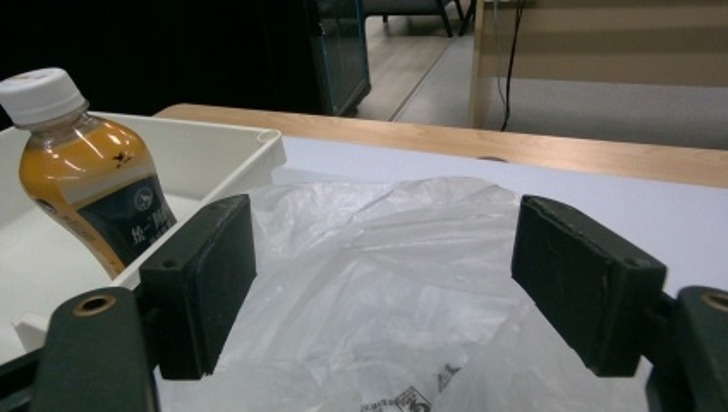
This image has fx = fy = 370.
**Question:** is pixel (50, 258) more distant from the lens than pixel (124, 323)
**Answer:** yep

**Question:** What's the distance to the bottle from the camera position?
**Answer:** 18.2 cm

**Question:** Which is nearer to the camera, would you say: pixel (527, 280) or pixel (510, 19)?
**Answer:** pixel (527, 280)

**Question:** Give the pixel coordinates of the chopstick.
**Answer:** not found

